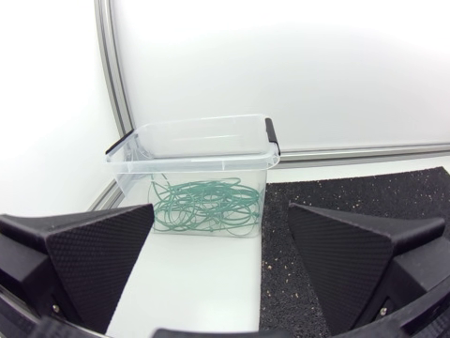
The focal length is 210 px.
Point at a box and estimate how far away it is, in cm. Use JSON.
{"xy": [189, 164], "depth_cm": 27.8}
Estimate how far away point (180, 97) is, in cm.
55.4
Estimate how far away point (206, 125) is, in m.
0.442
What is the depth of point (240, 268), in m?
0.302
